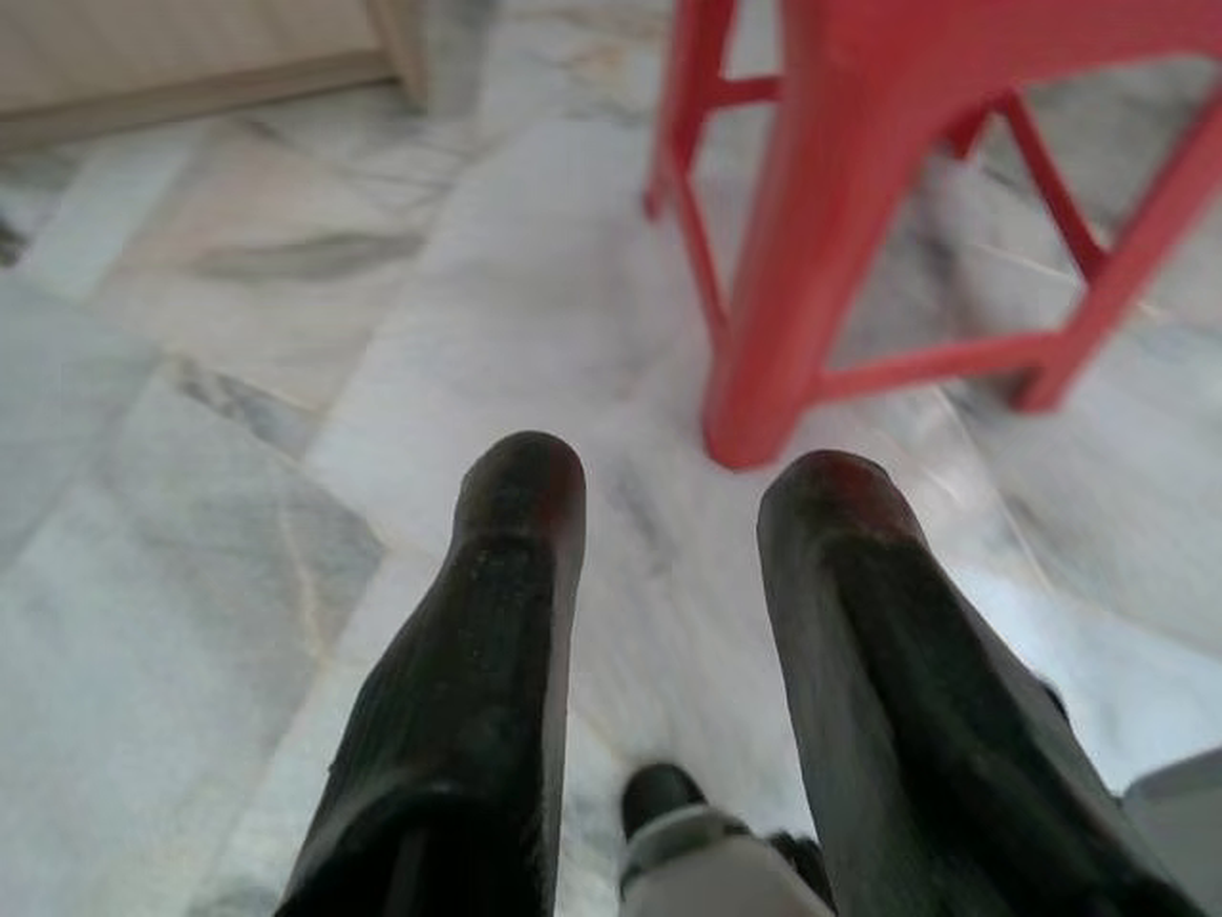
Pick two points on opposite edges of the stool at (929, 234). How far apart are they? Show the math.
Real size ≈ 35.8 cm
Edge pixels: (682, 234), (1182, 234)
Size in pixels = 1182 − 682 = 500 px
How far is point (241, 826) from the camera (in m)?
0.632
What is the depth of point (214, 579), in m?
0.707
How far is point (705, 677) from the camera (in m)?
0.644
